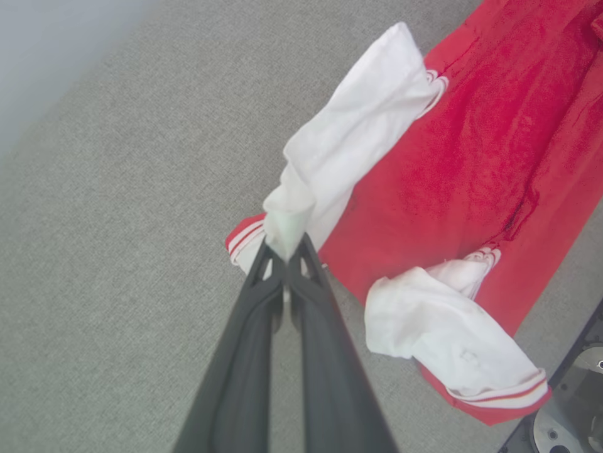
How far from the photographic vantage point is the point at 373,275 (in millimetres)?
230

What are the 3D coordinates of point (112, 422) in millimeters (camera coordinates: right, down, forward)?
(-142, 148, 227)

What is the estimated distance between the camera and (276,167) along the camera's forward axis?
0.839ft

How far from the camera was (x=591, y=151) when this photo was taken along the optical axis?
0.756ft

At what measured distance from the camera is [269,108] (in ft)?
0.88

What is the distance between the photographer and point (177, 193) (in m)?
0.26

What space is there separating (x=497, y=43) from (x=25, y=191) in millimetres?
460

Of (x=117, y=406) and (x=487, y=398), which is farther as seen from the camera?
(x=117, y=406)

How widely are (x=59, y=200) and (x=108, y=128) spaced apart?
8.1 cm

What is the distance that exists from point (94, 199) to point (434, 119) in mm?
301

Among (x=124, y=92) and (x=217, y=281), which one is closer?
(x=217, y=281)

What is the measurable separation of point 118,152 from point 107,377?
19.1 centimetres

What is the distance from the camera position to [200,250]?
247mm

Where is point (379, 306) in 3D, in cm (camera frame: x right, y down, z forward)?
(4.6, 4.7, 18.4)

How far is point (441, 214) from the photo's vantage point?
23.4 centimetres

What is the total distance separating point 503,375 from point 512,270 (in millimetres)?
79

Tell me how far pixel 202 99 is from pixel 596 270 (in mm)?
372

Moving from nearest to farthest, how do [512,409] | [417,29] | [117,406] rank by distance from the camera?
[512,409]
[117,406]
[417,29]

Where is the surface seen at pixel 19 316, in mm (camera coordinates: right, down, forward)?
(-242, 77, 253)

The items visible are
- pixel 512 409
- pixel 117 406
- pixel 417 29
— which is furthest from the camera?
pixel 417 29

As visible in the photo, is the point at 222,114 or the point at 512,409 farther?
the point at 222,114

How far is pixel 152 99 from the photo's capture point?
286 mm

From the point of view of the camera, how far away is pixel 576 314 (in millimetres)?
242
